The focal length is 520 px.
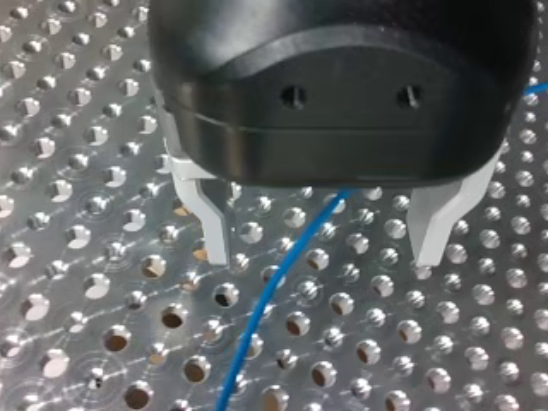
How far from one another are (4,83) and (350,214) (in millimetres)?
149

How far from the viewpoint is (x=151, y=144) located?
214 mm

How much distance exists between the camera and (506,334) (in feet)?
0.680

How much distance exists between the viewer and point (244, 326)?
0.185 meters

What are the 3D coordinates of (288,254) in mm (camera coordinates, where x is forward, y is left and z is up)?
(203, -6, -19)

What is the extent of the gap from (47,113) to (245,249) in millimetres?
95

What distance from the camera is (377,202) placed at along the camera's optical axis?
0.225 metres

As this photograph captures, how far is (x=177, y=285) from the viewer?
7.38 inches

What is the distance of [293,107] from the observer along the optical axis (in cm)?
8.3

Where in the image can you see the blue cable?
(273, 281)

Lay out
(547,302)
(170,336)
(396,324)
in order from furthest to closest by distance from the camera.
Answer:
(547,302) > (396,324) > (170,336)

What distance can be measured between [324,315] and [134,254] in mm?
74

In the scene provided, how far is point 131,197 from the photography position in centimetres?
20.0

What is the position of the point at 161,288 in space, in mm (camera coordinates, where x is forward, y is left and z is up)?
(186, 40, -30)

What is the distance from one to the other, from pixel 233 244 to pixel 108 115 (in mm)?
75

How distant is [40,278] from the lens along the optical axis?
7.02 inches

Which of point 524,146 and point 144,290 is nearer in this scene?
point 144,290

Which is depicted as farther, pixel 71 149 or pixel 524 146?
pixel 524 146
